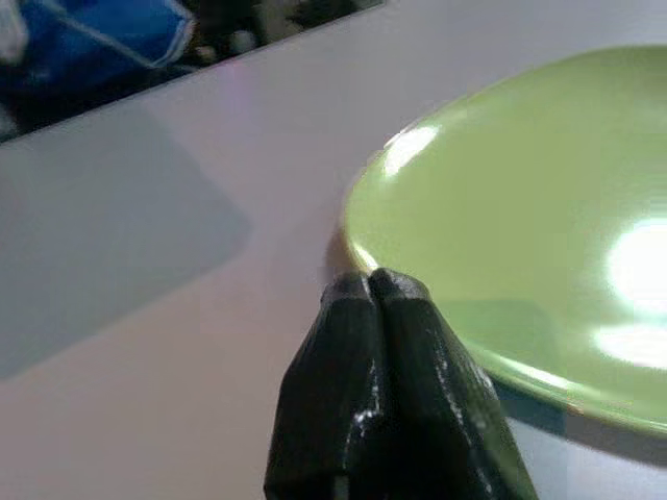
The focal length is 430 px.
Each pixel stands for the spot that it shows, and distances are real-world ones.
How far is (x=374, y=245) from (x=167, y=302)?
11.4cm

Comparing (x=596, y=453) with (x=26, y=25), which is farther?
(x=26, y=25)

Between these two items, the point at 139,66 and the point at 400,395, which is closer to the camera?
the point at 400,395

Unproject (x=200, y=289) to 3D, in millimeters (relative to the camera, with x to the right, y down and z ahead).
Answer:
(-72, 21, 222)

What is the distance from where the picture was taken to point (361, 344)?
67 mm

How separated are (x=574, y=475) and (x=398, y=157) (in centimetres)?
16.2

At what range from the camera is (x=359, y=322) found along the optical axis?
0.071m

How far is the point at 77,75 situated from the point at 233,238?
19.38 inches

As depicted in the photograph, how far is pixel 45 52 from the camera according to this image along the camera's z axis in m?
0.537

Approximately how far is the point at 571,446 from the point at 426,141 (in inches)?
6.47

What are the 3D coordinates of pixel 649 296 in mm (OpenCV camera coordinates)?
(103, 16, 136)

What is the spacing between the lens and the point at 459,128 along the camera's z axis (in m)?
0.236

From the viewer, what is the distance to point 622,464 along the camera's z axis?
0.116 m

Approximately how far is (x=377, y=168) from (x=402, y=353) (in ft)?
0.553

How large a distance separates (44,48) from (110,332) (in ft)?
1.682

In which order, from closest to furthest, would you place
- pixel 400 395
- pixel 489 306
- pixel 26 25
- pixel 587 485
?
pixel 400 395 < pixel 587 485 < pixel 489 306 < pixel 26 25

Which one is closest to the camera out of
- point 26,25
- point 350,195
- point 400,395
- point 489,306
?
point 400,395

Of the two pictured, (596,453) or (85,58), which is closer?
(596,453)

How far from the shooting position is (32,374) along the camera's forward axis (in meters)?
0.199

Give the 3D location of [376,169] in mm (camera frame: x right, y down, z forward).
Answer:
(22, -42, 223)

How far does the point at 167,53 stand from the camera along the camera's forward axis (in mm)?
637

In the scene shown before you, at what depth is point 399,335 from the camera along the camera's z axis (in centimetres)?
6.9

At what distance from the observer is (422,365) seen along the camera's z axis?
63 millimetres
